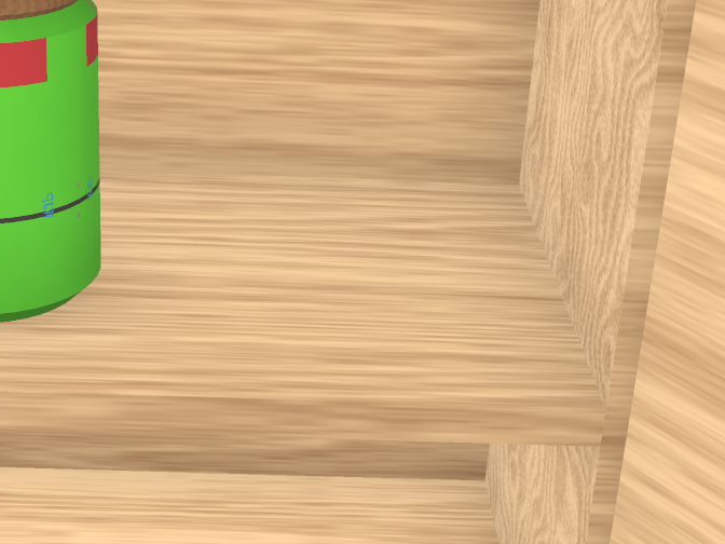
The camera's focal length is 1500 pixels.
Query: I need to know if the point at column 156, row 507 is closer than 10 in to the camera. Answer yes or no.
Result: No
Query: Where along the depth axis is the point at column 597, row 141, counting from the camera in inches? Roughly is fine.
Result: That's 18 in.
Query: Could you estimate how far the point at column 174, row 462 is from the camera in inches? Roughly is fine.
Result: It's about 25 in away.
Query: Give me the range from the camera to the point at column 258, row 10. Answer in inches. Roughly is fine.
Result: It's about 22 in away.
